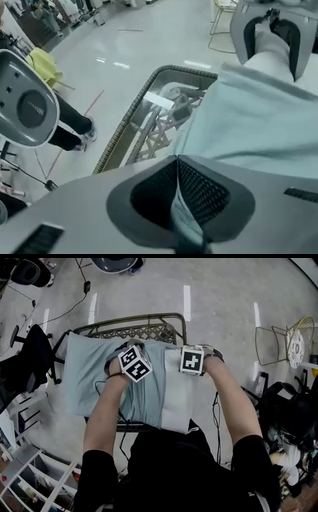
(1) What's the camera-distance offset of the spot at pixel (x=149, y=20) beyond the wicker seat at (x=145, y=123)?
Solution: 1.46 m
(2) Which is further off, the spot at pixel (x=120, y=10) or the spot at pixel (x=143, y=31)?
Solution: the spot at pixel (x=120, y=10)
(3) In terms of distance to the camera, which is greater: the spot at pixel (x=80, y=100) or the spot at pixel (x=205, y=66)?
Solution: the spot at pixel (x=80, y=100)
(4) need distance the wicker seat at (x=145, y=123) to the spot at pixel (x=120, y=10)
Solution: 4.11 m
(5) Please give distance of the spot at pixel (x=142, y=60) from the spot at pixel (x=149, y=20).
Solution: 1.23 m
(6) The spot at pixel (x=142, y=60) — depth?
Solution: 1.32 m
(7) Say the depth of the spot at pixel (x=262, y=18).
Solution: 0.07 m
